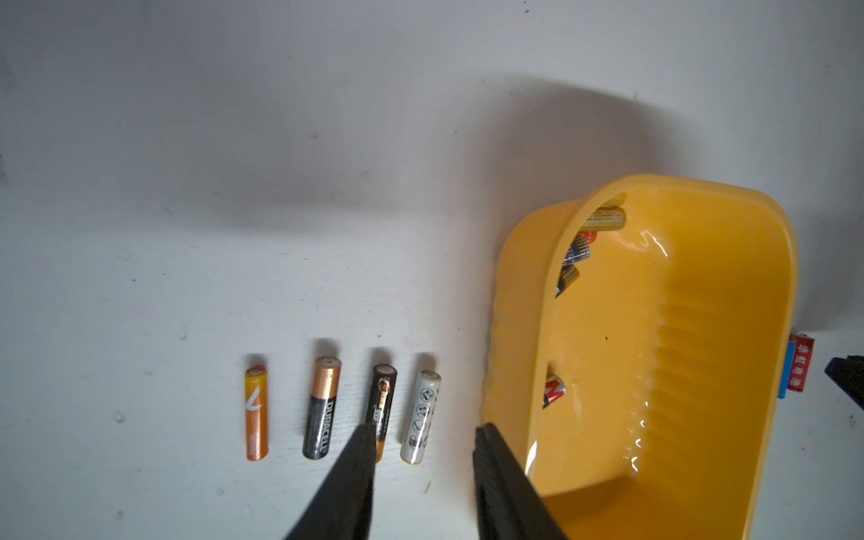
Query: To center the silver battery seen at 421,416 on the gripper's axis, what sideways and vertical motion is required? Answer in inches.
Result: left 0.2 inches, down 2.4 inches
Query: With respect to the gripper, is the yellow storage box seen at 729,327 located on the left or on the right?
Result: right
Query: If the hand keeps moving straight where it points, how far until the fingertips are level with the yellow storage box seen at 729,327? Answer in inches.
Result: 3.6 inches
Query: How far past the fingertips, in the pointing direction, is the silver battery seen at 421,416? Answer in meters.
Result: 0.055 meters
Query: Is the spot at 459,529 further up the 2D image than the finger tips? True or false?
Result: false
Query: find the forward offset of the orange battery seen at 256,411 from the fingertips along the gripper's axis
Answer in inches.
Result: 1.7 inches
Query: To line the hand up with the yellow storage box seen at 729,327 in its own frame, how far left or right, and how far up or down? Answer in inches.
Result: right 7.5 inches, down 1.2 inches
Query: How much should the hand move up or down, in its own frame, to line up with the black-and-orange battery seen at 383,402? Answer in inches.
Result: down 1.9 inches
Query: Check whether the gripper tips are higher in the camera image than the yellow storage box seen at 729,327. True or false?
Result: false
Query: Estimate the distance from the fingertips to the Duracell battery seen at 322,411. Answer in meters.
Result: 0.085 meters
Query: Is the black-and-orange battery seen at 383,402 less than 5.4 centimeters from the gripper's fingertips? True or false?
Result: false
